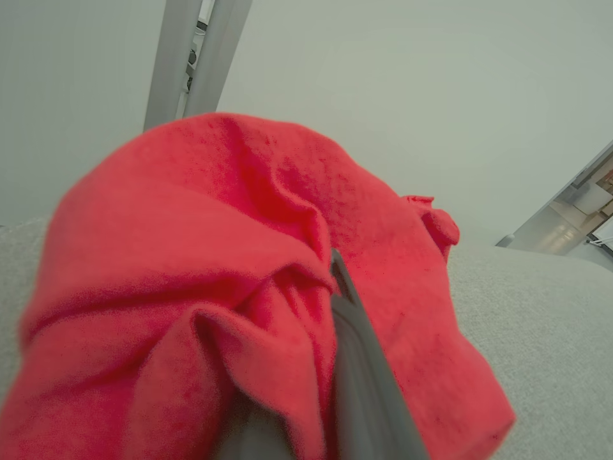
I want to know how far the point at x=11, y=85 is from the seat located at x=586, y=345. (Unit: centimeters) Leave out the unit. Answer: 60.5
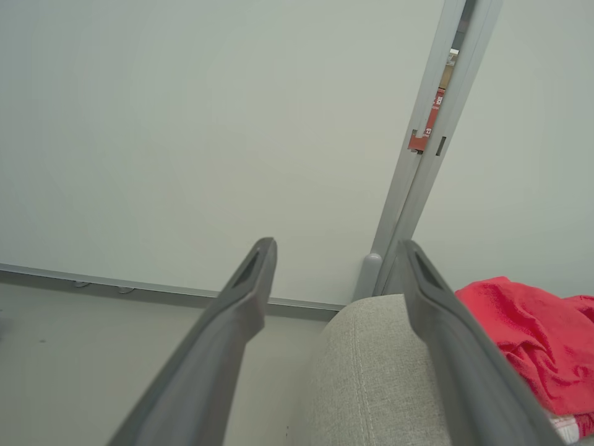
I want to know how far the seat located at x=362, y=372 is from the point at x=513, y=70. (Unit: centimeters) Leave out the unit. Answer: 51.5
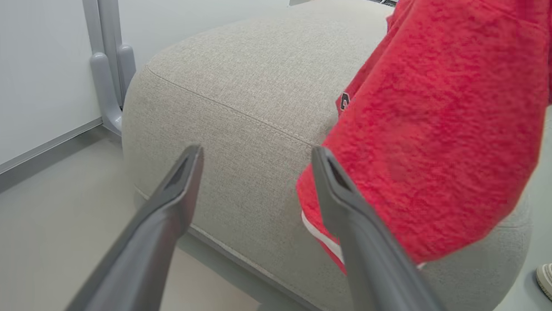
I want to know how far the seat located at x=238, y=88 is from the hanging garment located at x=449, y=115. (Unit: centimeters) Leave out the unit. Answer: 23.8
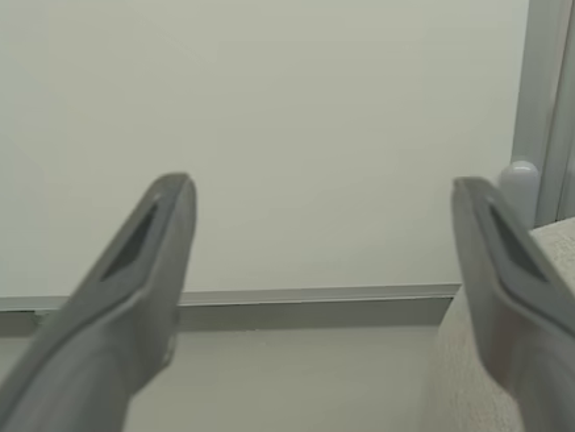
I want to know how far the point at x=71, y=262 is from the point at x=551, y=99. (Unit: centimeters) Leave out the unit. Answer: 54.8
